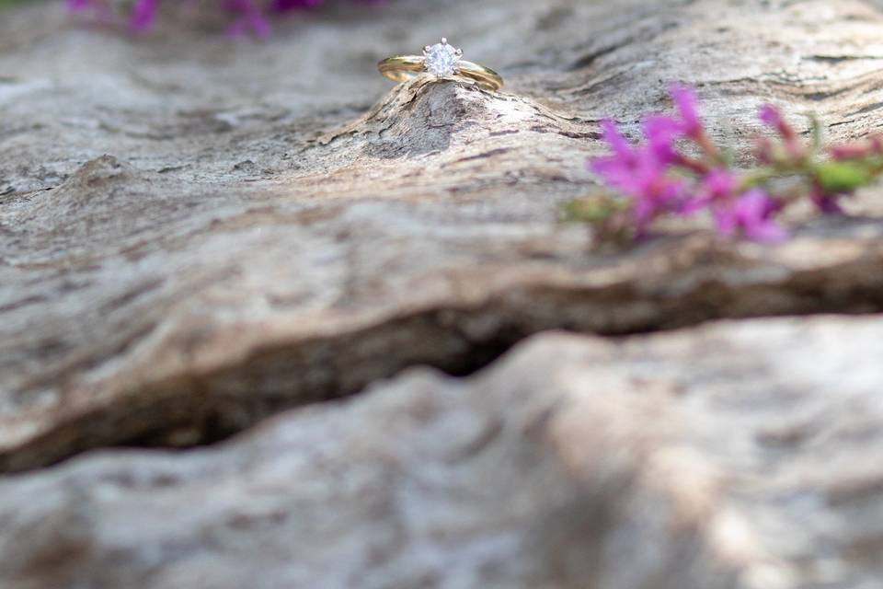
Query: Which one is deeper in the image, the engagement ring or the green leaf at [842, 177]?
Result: The engagement ring is the more distant one.
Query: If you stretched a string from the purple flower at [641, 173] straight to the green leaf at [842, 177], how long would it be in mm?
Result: That's roughly 26 mm.
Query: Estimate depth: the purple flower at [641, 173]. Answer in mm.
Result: Around 198 mm.
